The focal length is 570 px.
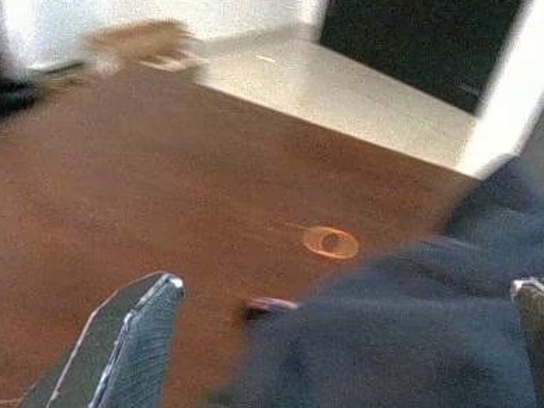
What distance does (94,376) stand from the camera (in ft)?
0.256

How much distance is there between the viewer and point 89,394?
0.075 meters

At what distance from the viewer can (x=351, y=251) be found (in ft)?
1.834

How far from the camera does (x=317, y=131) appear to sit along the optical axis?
0.780 meters

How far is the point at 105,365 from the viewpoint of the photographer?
0.080 meters

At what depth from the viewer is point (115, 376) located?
7.9 centimetres

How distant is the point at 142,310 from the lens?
3.65 inches

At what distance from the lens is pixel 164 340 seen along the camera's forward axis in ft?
0.337
